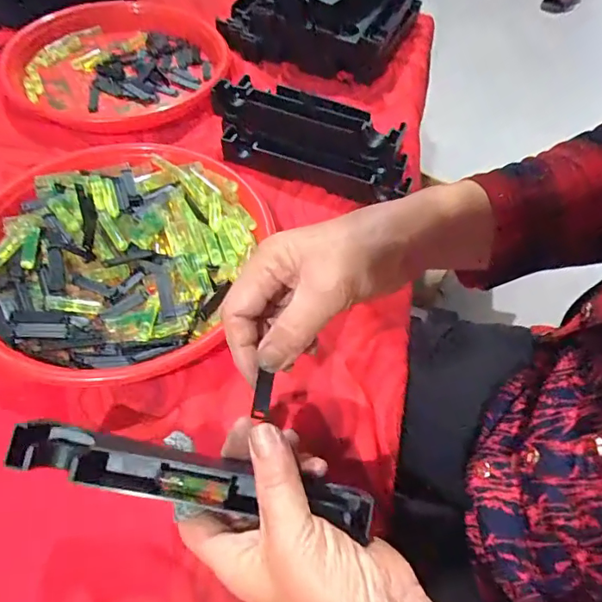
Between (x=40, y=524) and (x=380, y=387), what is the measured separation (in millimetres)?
255

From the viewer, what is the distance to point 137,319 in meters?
0.391

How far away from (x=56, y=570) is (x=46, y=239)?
25.5cm

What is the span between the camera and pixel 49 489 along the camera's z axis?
0.326 m

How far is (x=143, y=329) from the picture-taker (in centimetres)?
38.5

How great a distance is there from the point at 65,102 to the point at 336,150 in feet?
1.065

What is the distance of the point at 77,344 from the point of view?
0.375m

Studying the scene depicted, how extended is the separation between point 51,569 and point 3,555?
3.6 cm

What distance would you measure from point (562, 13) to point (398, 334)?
2.456 m

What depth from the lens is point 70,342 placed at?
1.227 feet

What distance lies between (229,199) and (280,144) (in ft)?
0.272

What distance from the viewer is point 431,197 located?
0.295 metres

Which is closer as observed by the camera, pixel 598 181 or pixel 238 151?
pixel 598 181

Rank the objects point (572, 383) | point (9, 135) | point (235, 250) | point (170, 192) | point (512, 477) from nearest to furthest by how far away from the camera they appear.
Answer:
point (572, 383)
point (512, 477)
point (235, 250)
point (170, 192)
point (9, 135)

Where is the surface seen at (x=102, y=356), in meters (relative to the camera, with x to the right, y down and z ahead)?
(-0.150, 0.042, 0.372)

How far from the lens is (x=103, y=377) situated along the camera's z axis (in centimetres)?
34.7

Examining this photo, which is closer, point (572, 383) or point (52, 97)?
point (572, 383)

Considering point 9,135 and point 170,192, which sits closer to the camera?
point 170,192

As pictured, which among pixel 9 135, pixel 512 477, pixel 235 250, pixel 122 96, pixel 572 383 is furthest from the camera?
pixel 122 96

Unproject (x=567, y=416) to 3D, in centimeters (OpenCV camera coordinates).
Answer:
(15.7, 6.8, 29.3)

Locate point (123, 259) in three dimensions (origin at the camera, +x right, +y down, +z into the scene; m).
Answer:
(-0.148, -0.035, 0.409)

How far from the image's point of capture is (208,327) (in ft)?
1.260

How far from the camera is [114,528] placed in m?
0.312
